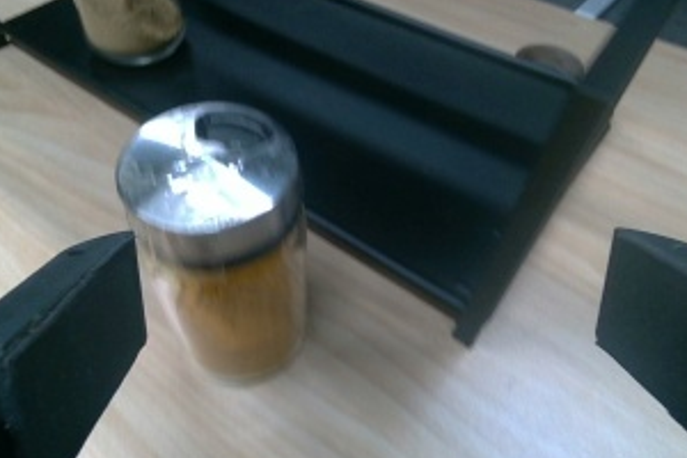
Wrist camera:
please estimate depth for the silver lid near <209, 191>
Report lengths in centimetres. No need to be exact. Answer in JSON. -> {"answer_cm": 14}
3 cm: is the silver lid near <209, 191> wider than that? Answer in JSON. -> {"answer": true}
